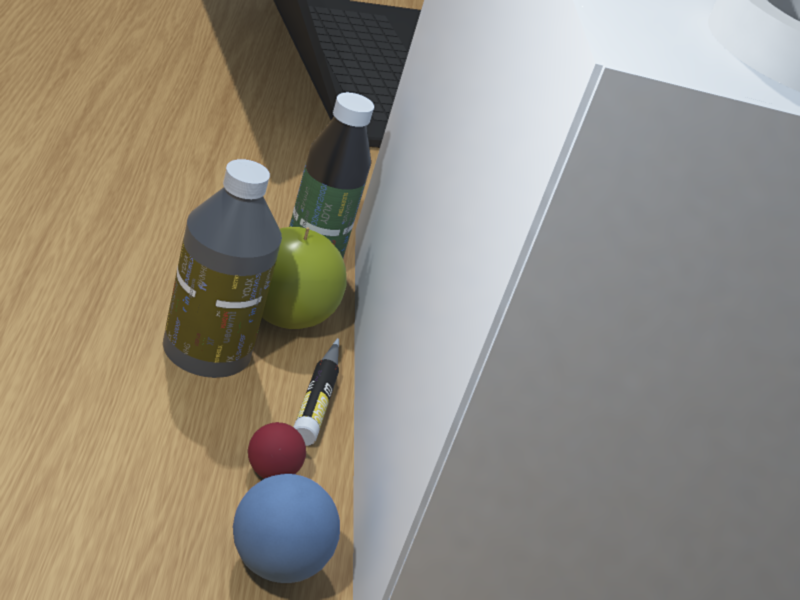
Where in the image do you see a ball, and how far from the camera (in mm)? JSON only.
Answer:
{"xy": [276, 450], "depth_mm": 813}

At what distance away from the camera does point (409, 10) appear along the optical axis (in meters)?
1.539

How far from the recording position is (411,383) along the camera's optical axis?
0.730 meters

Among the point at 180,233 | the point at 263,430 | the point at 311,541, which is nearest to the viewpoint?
the point at 311,541

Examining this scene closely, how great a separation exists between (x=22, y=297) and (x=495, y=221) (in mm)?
456

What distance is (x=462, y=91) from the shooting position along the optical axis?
0.758 metres

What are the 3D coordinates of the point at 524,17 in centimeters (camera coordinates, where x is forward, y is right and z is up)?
(63.6, 6.5, 14.7)

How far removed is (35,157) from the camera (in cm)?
107.3

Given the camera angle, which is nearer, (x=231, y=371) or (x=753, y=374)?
(x=753, y=374)

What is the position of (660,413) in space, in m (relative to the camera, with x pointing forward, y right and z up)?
(0.608, 0.130, -0.057)

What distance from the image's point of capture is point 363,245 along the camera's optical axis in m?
1.048

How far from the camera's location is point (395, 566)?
673mm

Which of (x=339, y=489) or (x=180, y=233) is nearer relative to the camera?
(x=339, y=489)

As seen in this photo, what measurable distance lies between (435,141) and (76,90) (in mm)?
511

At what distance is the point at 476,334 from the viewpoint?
1.968 feet

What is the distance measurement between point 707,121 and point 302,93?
84.2 centimetres

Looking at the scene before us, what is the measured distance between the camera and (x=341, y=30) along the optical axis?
56.39 inches

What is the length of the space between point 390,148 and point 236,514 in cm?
37.5
